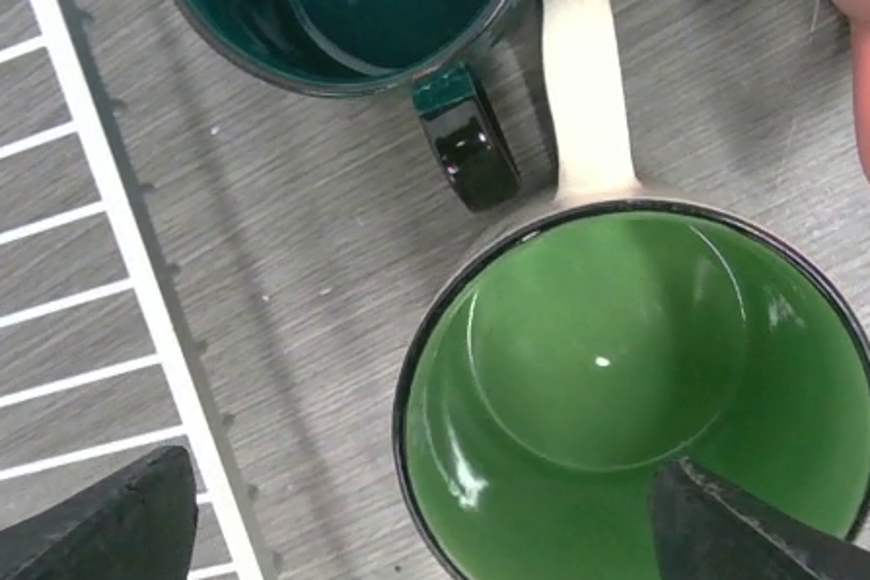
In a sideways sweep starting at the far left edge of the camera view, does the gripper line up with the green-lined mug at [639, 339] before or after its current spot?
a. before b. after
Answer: b. after
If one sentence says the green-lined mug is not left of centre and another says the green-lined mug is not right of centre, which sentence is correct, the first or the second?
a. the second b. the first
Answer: b. the first
